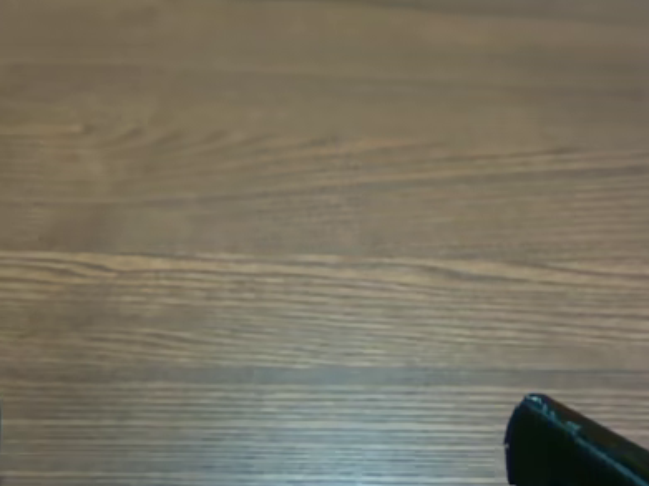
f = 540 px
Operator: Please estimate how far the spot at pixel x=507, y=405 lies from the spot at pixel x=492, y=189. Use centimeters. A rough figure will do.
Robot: Close to 16 cm.
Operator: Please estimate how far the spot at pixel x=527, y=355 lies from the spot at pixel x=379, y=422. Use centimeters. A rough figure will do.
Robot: Close to 9 cm.
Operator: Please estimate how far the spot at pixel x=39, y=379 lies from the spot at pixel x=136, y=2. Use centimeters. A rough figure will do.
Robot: Close to 41 cm.
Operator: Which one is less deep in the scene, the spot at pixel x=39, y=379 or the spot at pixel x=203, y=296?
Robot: The spot at pixel x=39, y=379 is closest.
